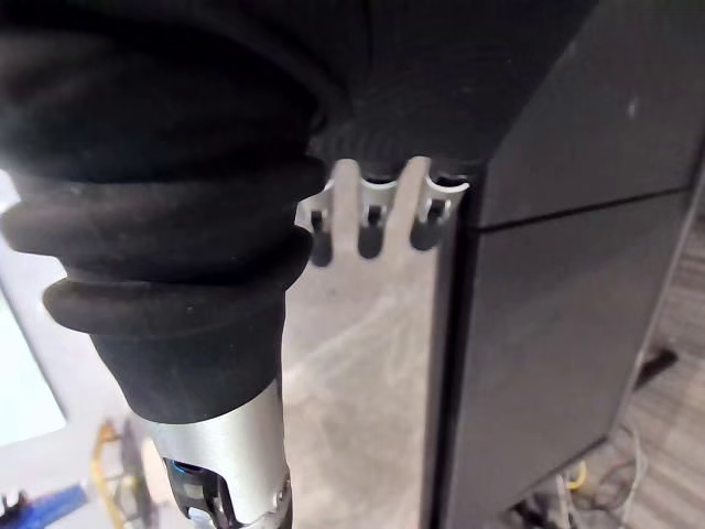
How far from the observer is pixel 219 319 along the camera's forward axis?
0.202 feet

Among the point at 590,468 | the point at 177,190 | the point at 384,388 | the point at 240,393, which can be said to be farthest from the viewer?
the point at 590,468

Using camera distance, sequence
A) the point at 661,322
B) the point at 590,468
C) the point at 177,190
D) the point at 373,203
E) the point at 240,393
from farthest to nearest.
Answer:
1. the point at 590,468
2. the point at 661,322
3. the point at 373,203
4. the point at 240,393
5. the point at 177,190

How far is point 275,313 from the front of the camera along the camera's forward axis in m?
0.078

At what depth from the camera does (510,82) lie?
64 mm

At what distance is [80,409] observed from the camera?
0.656 m

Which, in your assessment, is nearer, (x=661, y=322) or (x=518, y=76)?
(x=518, y=76)

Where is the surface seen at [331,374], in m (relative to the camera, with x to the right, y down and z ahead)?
(-0.010, 0.076, 0.262)

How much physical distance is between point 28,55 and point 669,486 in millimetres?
1075

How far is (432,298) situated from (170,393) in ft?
0.792

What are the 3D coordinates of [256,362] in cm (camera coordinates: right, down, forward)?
(-2.0, 1.9, 7.6)

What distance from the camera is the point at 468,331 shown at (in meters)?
0.322

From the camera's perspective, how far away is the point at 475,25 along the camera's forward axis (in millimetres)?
51

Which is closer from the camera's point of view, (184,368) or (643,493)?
(184,368)

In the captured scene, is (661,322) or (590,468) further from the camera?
(590,468)

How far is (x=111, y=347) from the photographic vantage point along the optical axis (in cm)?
6.4

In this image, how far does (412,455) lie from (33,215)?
0.384 metres

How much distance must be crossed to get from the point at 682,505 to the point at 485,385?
71.3 centimetres

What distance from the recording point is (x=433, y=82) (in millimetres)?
61

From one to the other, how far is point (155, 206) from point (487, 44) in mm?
58

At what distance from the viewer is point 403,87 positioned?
0.199 ft

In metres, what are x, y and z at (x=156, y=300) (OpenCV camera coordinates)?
(-0.031, 0.004, 0.057)

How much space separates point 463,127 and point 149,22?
6.1 cm
